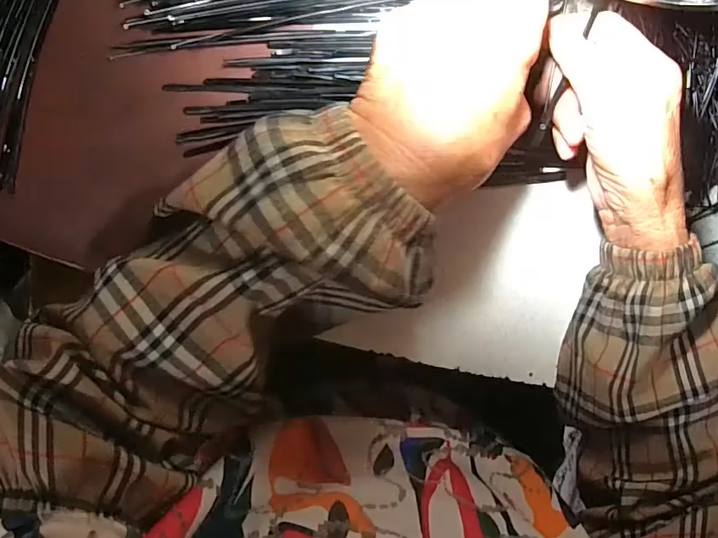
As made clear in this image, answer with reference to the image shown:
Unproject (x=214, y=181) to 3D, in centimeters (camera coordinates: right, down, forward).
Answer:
(-6.0, -3.5, 20.6)

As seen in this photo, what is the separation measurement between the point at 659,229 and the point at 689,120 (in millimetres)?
134

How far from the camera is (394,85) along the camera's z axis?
7.91 inches

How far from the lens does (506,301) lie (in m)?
0.315

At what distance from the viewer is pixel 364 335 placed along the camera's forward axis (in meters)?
0.312

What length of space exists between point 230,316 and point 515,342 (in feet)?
0.603

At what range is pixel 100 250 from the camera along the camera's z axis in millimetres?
311

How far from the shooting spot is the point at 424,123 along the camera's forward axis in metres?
0.196

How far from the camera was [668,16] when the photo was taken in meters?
0.291

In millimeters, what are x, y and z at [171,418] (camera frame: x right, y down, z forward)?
(-90, 72, 230)

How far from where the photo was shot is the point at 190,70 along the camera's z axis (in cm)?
30.7

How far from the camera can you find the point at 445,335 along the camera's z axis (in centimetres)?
31.5

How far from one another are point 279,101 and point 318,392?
0.728 feet

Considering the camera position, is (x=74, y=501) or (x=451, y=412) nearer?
(x=74, y=501)

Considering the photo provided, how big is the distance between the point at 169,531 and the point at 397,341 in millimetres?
174

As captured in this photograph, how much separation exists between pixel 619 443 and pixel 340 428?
0.187 metres

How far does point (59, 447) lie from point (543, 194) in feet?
0.982

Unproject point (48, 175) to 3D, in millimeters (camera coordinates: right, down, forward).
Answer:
(-215, -59, 308)

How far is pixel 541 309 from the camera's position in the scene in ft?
1.031
